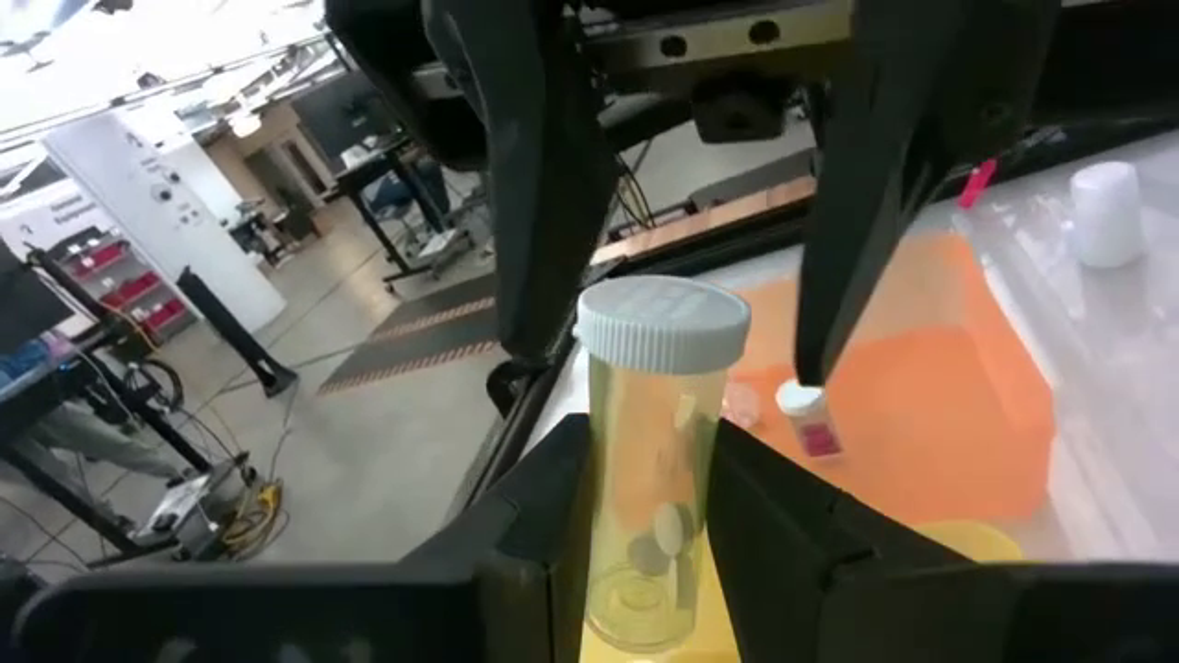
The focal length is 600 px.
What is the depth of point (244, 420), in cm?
371.7
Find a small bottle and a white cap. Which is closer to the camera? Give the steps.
Small bottle: pixel (807, 420), depth ≈ 33.7 cm
White cap: pixel (660, 323), depth ≈ 7.7 cm
Compare the depths: 7.7 < 33.7
Closer to the camera: white cap
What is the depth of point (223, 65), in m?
4.640
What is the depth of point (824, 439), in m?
0.352
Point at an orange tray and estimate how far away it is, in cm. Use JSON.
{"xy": [940, 396], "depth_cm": 36.5}
